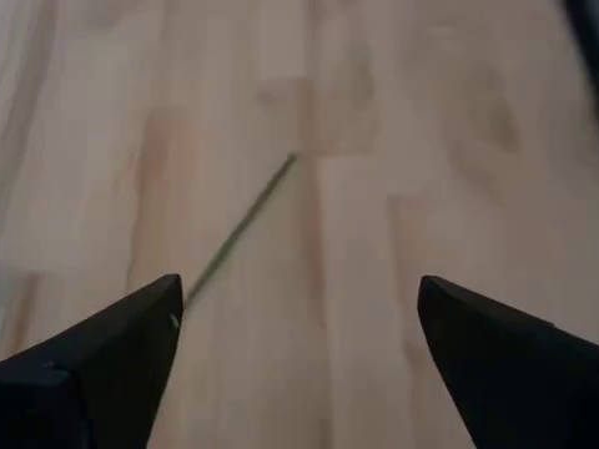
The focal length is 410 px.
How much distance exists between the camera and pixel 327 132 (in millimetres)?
309

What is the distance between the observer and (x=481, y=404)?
85 mm

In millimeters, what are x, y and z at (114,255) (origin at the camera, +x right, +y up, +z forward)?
(-136, -22, 286)

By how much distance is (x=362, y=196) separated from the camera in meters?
0.286

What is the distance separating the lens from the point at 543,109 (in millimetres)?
300

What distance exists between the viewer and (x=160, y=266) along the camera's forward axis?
28.0 cm

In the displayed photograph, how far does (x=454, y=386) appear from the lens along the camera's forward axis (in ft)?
0.301

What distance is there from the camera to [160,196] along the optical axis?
0.301 m

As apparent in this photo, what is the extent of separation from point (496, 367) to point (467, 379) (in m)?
0.011

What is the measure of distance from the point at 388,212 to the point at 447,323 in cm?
18.9

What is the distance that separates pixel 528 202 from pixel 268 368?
0.199 meters

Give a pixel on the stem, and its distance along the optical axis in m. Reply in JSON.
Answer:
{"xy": [237, 235], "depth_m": 0.284}

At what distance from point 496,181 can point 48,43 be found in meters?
0.417

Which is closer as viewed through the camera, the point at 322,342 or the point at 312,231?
the point at 322,342

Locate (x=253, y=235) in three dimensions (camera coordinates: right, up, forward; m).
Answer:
(-0.032, -0.007, 0.283)

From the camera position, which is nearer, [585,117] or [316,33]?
[585,117]

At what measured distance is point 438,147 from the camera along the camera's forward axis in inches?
11.64

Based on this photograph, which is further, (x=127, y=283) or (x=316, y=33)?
(x=316, y=33)
